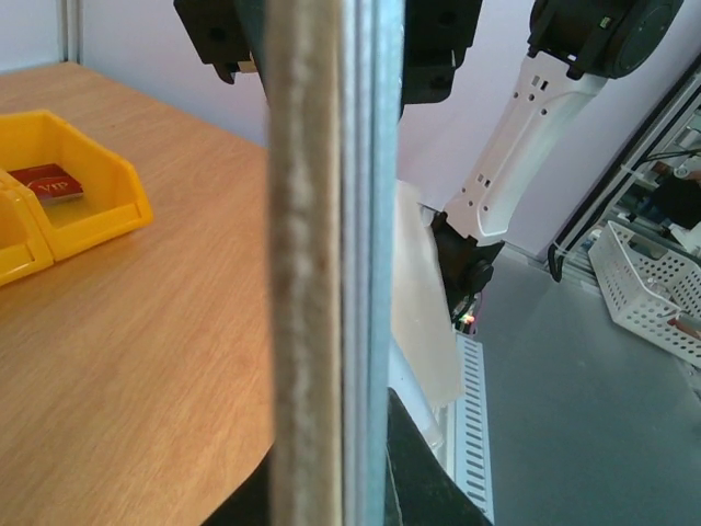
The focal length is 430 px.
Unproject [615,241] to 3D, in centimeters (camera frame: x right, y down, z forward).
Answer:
(53.9, -3.7, 85.5)

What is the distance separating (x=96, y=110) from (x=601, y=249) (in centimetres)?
98.9

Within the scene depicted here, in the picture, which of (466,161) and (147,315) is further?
(466,161)

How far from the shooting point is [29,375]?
13.61 inches

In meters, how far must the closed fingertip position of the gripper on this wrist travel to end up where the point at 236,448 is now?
0.31

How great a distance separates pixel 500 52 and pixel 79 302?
0.68m

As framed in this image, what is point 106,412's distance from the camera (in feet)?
1.14

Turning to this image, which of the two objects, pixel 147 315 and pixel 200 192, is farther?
pixel 200 192

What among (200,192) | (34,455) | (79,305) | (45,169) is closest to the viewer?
(34,455)

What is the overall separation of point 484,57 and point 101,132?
0.61m

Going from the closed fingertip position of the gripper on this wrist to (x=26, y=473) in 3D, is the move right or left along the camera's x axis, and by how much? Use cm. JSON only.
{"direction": "left", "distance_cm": 22.4}

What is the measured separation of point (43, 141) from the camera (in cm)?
50.3

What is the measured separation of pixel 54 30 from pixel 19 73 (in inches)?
5.38

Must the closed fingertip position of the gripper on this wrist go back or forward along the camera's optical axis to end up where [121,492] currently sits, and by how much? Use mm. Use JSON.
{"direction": "forward", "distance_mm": 212}

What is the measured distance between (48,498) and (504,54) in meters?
0.77

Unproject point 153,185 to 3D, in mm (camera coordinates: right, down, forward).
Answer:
(-269, -103, 595)

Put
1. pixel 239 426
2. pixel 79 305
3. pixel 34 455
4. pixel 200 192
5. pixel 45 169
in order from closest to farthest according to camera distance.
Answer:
pixel 34 455, pixel 239 426, pixel 79 305, pixel 45 169, pixel 200 192

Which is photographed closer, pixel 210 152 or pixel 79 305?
pixel 79 305

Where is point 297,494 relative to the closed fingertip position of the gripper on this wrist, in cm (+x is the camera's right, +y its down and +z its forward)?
(-0.7, -0.3, -3.9)

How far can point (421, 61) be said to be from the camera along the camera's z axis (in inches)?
6.20

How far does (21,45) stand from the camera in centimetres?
72.5

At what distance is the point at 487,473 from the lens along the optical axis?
0.43 metres

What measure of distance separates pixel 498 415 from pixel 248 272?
1.124ft

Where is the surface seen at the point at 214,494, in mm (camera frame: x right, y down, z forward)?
(-103, 182, 329)

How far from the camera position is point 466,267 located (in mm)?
498

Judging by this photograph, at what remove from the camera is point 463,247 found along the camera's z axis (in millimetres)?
488

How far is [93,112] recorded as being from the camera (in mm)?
685
